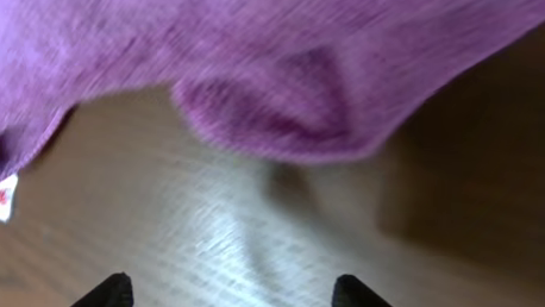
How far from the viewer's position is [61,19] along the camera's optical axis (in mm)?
106

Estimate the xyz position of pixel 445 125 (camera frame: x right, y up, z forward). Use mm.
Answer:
(45, 7, 108)

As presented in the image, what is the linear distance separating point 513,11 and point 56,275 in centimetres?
19.0

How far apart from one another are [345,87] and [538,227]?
60mm

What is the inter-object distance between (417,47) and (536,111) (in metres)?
0.036

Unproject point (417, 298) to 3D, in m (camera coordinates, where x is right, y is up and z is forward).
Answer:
(0.042, -0.042, 0.116)

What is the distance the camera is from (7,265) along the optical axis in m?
0.177

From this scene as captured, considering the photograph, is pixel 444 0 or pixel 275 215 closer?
pixel 444 0

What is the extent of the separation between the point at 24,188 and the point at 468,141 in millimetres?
177

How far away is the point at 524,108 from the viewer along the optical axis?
102 mm

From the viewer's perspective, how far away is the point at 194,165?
0.135 m

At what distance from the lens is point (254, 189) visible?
0.128 m

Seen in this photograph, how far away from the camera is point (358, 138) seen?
104mm

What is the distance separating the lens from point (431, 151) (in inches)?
4.32

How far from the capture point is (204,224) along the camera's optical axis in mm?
136

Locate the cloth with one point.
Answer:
(245, 33)

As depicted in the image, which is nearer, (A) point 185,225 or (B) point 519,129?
(B) point 519,129

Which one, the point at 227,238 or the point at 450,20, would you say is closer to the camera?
the point at 450,20
